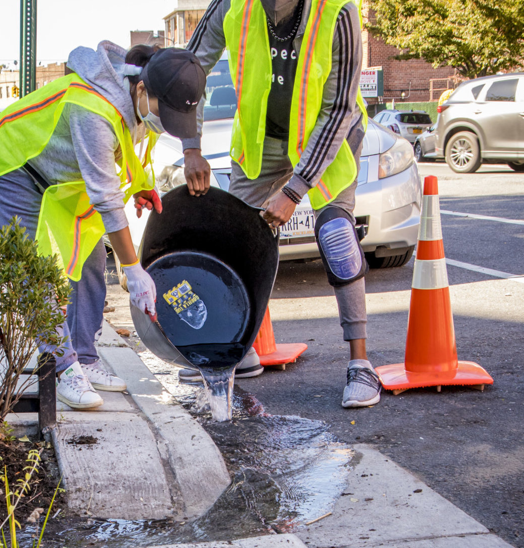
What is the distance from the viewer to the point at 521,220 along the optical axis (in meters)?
9.78

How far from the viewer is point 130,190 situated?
3.62m

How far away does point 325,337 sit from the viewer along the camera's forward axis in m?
5.30

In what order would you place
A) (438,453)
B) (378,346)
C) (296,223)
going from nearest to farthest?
(438,453), (378,346), (296,223)

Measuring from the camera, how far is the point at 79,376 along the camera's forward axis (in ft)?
11.7

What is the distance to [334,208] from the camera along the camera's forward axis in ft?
13.1

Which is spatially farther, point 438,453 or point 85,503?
point 438,453

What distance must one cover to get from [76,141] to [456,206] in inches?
354

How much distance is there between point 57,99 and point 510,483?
227 centimetres

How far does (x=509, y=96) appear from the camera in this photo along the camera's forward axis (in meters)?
16.2

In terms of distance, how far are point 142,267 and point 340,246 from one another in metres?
1.02

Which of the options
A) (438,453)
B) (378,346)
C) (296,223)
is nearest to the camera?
(438,453)

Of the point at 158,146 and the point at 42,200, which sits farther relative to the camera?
the point at 158,146

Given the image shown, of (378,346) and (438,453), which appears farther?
(378,346)

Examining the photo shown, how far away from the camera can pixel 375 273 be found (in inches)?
290

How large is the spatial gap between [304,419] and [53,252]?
133cm

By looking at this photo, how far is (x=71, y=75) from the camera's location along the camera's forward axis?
3.35 metres

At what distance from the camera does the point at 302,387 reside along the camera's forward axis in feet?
13.9

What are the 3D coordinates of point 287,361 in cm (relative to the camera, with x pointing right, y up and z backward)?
(14, -48, -456)

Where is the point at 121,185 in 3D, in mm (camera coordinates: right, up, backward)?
(-590, 369, -3439)

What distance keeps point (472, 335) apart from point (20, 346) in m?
3.11

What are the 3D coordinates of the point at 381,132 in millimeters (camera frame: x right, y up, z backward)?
(963, 1141, -6773)

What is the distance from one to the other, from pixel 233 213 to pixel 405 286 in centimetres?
303
